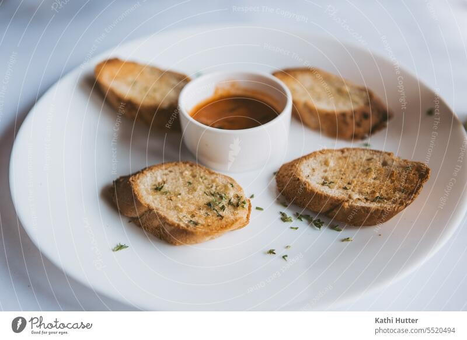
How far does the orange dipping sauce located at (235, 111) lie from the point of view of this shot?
44.2 cm
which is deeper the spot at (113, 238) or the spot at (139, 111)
The spot at (139, 111)
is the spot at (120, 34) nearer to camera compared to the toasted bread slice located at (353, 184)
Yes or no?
No
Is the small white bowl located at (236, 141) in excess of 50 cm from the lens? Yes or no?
No
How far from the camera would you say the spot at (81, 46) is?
51.5 cm
